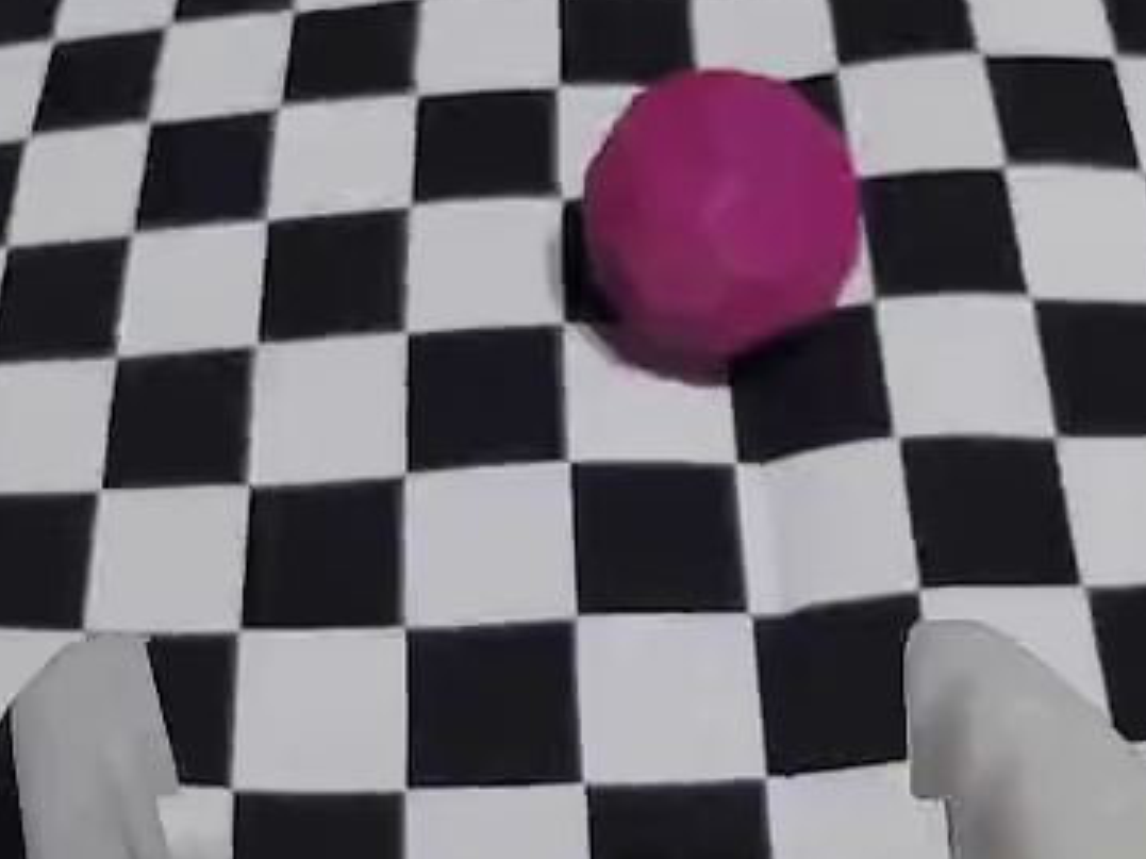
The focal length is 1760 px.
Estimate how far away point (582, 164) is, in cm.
23.5
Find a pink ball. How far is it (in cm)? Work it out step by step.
Pixel: (719, 193)
Opposite edges: (596, 270), (844, 146)
Size in pixels = √((844 - 596)² + (270 - 146)²) = 277 px
Physical size ≈ 3.3 cm
Depth = focal length · physical size / size in pixels = 1760 · 3.3 / 277 = 21.0 cm
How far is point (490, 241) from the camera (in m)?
0.228
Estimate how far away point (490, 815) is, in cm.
18.6
